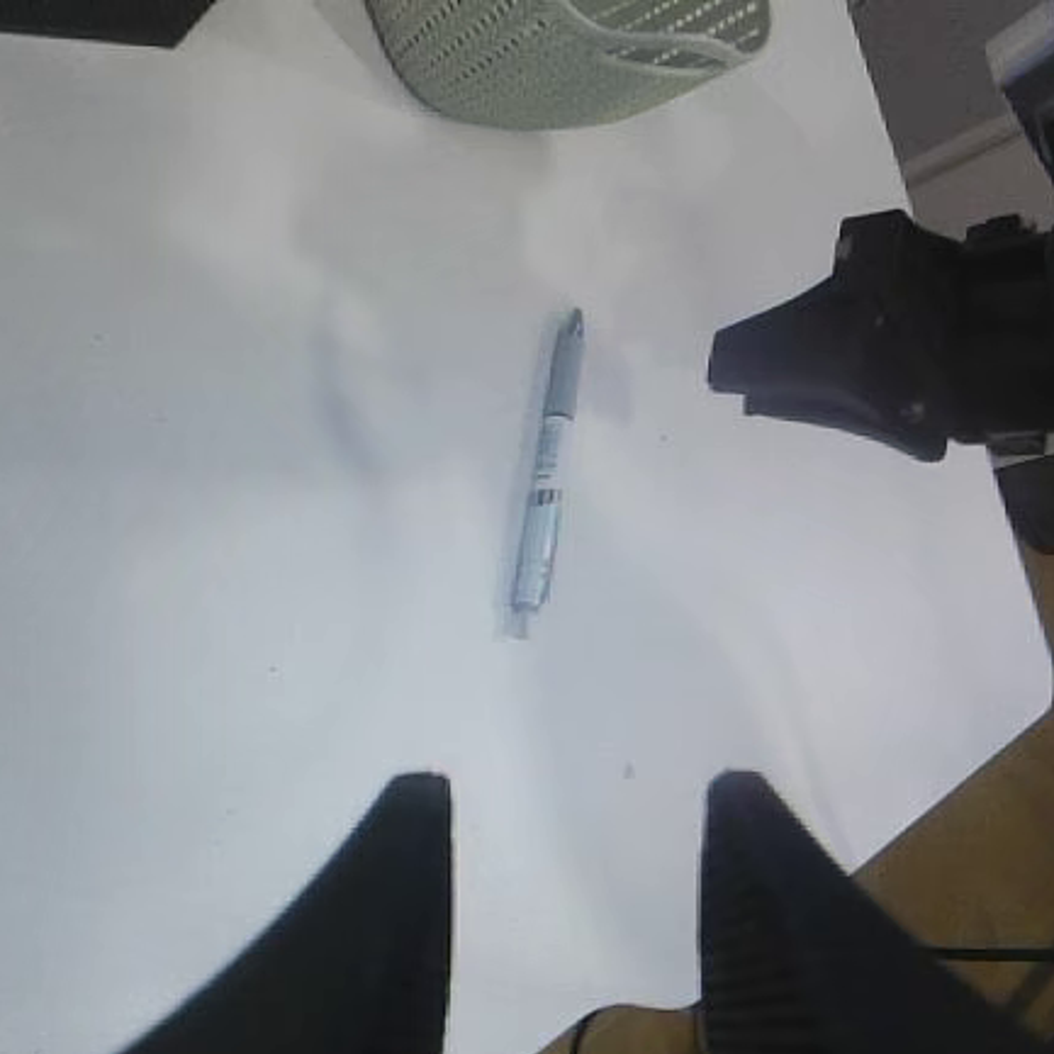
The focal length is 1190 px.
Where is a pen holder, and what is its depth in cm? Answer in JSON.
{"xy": [495, 62], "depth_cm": 44.0}
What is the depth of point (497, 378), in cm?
48.0
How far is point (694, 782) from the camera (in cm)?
50.9
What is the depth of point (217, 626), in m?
0.373
